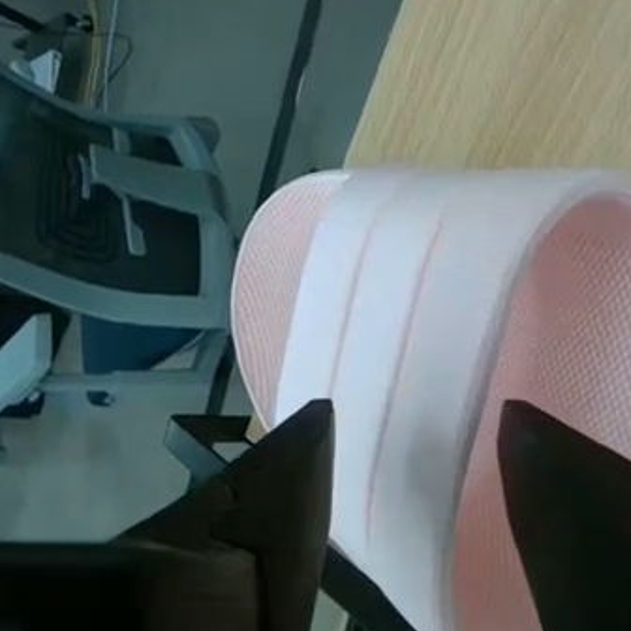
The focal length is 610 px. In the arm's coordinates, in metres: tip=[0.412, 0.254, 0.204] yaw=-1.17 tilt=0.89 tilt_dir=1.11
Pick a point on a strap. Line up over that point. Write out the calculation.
Strap: pixel (406, 316)
Going straight down, the gripper lands at: (422, 428)
Error right in the image ≈ -0.003 m
Error up in the image ≈ 0.022 m
Image right, in the arm's axes = (cos(yaw), sin(yaw)) = (cos(-1.17), sin(-1.17)) = (0.390, -0.921)
Image up, in the arm's axes = (-sin(yaw), cos(yaw)) = (0.921, 0.390)
Move = error right * image right + error up * image up = -0.003 * (0.390, -0.921) + 0.022 * (0.921, 0.390) = (0.019, 0.011) m
Target = tip + move = (0.412, 0.254) + (0.019, 0.011) = (0.431, 0.265) m
Length of the move = sqrt(0.019^2 + 0.011^2) = 0.022 m
Lined up to begin with (within 0.02 m)? 0.022 >= 0.02, so no
